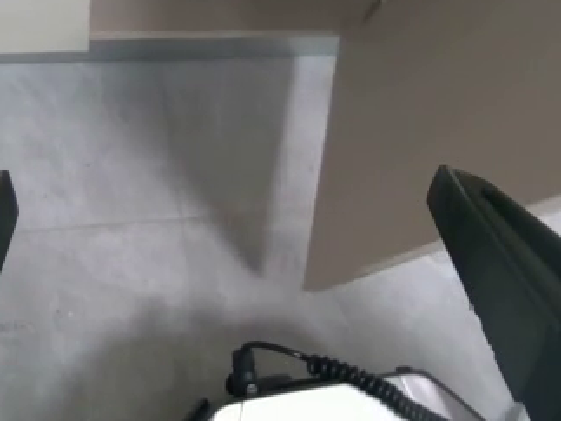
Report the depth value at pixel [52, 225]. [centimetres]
77.5 centimetres
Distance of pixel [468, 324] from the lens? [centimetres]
96.7 centimetres
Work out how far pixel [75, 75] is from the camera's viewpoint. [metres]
0.835 metres
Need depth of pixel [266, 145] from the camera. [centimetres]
92.7 centimetres
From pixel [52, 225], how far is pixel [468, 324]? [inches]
26.2 inches
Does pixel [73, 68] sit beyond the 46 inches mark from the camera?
no
